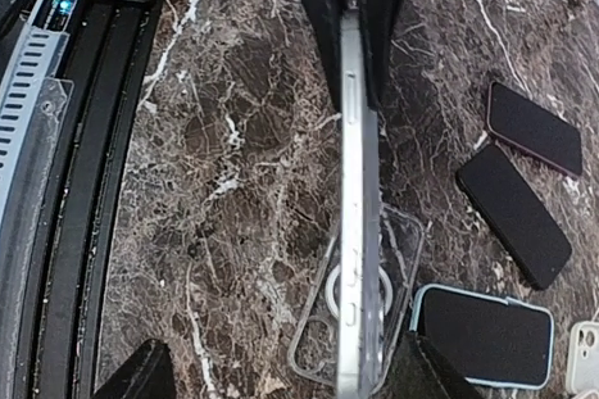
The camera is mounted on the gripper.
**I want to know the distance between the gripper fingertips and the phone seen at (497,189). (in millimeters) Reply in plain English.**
From the end effector fingertips to the phone seen at (497,189) it is 356mm.

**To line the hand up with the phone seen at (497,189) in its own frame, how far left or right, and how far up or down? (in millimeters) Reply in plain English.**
The alignment correction needed for the phone seen at (497,189) in the gripper's frame is 202mm right and 123mm down.

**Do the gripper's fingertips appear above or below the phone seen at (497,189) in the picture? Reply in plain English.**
In the picture, the gripper's fingertips are below the phone seen at (497,189).

